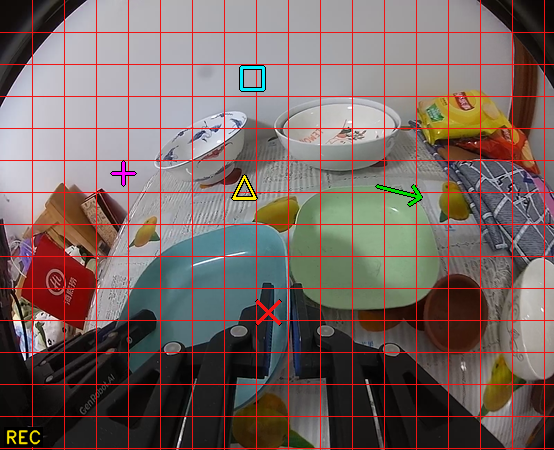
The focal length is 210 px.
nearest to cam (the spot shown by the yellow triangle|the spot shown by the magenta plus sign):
The spot shown by the yellow triangle
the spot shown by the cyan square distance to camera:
324 mm
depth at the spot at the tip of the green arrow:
237 mm
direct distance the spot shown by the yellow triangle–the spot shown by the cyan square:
225 mm
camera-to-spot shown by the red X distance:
94 mm
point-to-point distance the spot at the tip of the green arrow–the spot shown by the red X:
253 mm
